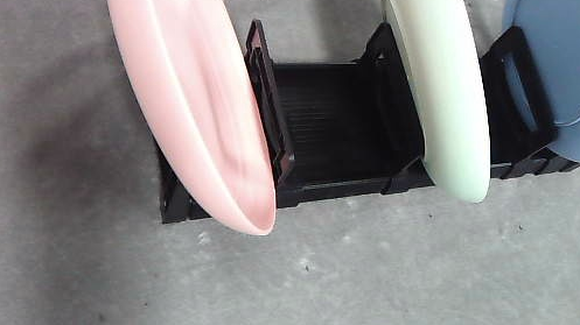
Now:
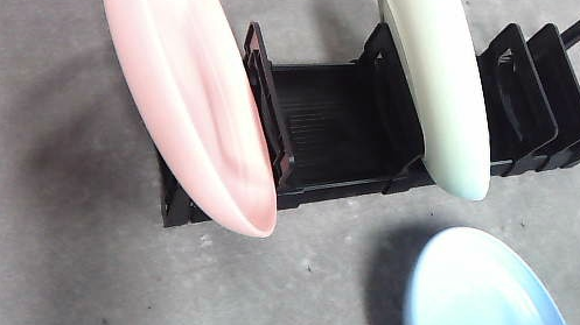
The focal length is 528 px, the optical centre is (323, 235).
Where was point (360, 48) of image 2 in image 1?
[361, 48]
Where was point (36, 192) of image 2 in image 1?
[34, 186]
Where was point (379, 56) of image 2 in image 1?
[381, 56]
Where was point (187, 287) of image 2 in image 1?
[184, 283]
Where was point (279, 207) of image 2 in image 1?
[278, 206]
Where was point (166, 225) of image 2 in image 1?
[164, 221]
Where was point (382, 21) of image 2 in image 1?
[384, 21]
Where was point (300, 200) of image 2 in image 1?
[300, 199]
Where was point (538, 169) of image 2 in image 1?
[537, 172]
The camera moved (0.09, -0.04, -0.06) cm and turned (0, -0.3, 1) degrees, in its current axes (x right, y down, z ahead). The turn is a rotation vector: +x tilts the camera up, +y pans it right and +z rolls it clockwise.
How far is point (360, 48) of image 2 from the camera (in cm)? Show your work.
Match in image 1: (361, 48)
Lens distortion: small
Corrected for the turn = (361, 48) rotated by (0, 0.3, -1) degrees = (361, 47)
Disparity in x = 361 − 360 = 1 px, too small to triangulate
Estimated depth ≈ 48.1 cm
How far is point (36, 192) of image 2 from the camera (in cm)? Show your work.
Match in image 1: (34, 186)
Lens distortion: small
Corrected for the turn = (34, 186) rotated by (0, 0.3, -1) degrees = (37, 191)
Disparity in x = 37 − 36 = 1 px, too small to triangulate
Estimated depth ≈ 34.8 cm
